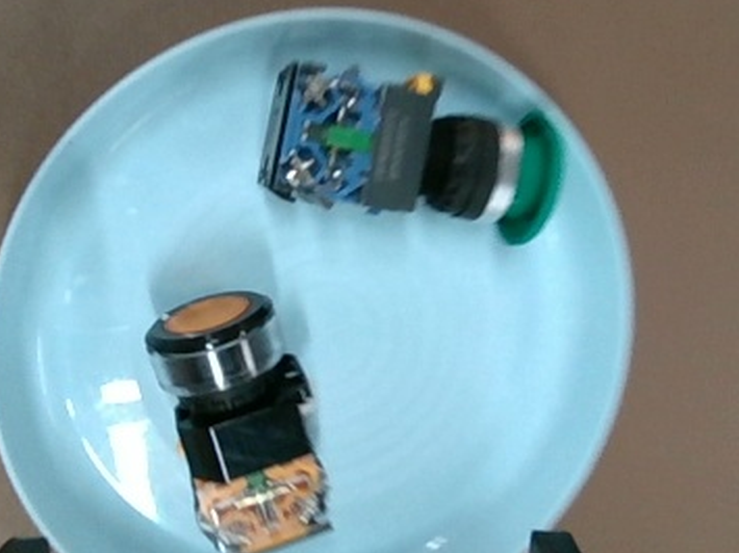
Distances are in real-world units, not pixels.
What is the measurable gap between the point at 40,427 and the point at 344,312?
0.09 m

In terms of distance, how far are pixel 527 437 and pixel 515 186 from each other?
92 millimetres

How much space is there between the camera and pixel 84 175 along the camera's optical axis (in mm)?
208

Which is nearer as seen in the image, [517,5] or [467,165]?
[467,165]

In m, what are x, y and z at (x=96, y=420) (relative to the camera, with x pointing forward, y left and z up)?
(0.229, 0.078, -0.041)

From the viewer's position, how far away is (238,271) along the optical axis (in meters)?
0.23

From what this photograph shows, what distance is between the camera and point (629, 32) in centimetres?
25.4

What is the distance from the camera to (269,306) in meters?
0.22

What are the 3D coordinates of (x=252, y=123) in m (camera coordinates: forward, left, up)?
(0.224, 0.033, 0.043)

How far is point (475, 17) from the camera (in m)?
0.24

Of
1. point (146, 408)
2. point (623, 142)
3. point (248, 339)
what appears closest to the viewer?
point (248, 339)

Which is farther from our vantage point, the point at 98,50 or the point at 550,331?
the point at 550,331

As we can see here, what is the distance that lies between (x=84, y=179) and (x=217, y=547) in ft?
0.35

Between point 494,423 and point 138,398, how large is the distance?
0.373 ft

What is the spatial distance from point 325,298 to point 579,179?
8.3cm

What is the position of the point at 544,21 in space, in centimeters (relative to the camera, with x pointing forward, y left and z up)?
(24.5, -5.3, 7.8)

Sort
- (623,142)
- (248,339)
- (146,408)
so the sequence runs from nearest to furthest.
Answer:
(248,339) < (146,408) < (623,142)

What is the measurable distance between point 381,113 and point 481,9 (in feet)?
0.19

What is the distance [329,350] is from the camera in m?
0.25

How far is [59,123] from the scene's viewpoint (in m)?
0.21

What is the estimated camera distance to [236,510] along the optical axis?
222mm

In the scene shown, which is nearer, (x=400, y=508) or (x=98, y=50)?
(x=98, y=50)

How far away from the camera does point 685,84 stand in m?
0.26
